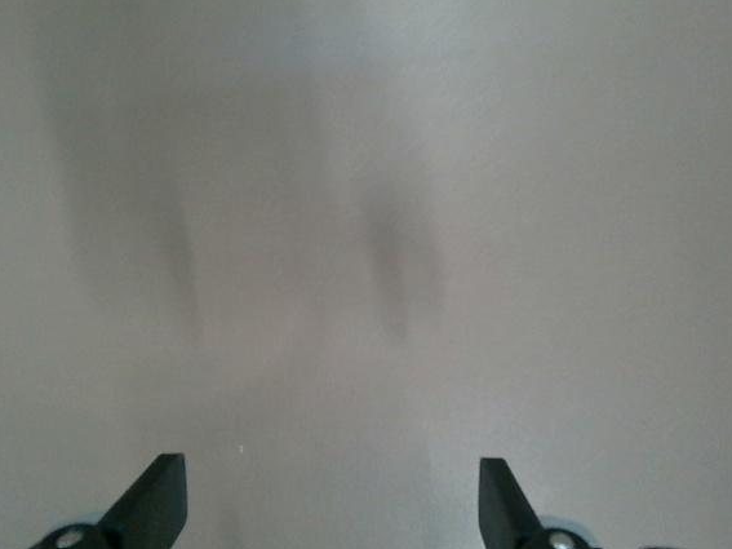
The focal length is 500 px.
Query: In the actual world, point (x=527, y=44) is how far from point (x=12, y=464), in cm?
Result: 30.2 centimetres
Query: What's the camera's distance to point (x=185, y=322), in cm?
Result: 22.6 centimetres
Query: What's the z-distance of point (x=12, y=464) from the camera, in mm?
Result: 231 millimetres
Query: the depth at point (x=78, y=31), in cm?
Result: 22.0 centimetres
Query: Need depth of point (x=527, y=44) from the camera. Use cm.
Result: 21.7 centimetres
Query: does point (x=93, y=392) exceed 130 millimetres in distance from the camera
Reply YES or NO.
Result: YES
